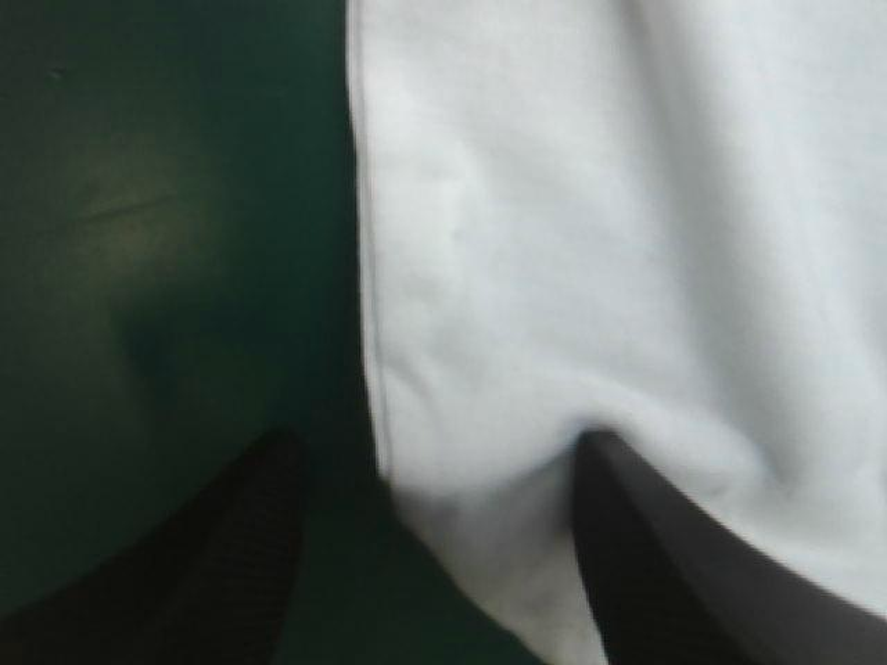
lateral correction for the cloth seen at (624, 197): right
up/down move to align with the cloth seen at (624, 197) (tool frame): 4.9 cm up
